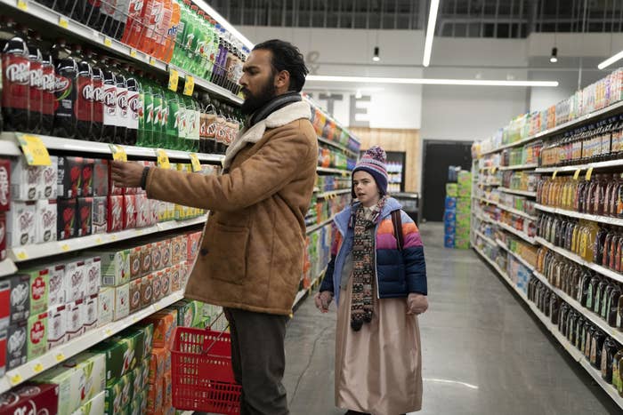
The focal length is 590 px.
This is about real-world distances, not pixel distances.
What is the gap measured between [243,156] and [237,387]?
1.01m

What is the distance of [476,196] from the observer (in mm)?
13367

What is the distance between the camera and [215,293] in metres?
2.21

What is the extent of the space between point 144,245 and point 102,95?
0.82 m

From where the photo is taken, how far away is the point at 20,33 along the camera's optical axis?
203 centimetres

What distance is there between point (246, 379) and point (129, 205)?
0.95 m

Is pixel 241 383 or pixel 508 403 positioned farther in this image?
pixel 508 403

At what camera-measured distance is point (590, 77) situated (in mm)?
16359

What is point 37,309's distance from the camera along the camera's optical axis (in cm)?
203

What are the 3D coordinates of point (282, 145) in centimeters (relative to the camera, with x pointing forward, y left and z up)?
(213, 10, 23)

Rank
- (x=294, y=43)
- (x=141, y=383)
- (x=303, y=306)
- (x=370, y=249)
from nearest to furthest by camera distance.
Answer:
(x=141, y=383) → (x=370, y=249) → (x=303, y=306) → (x=294, y=43)

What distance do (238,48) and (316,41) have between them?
13181 millimetres

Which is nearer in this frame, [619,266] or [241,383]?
[241,383]

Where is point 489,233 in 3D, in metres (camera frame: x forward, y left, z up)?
(11.07, -3.35, -0.49)

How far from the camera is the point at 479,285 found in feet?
28.7

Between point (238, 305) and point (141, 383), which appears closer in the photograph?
point (238, 305)

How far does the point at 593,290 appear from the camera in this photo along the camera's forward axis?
14.9ft

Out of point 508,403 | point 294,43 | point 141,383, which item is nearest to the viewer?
point 141,383

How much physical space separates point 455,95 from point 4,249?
18.3 m

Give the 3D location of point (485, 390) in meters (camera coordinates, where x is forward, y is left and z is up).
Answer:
(4.29, -1.27, -1.34)

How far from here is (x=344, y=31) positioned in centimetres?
1677

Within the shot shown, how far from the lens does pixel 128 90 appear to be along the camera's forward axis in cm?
258

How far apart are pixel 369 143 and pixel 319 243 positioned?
9787mm
